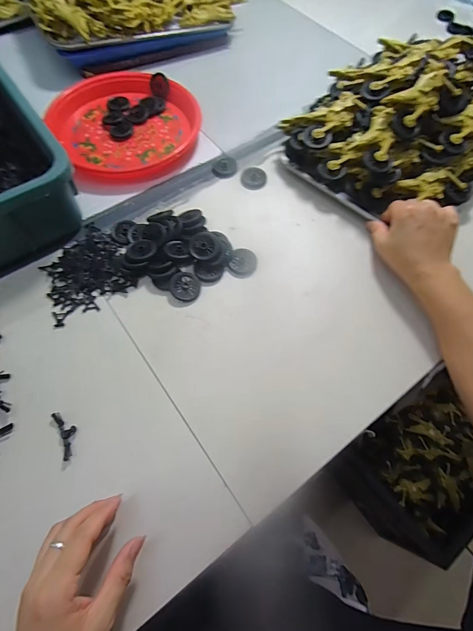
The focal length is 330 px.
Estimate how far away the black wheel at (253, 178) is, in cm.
49.8
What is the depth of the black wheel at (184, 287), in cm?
40.7
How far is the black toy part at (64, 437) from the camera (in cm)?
33.2
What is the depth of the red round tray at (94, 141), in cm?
52.6
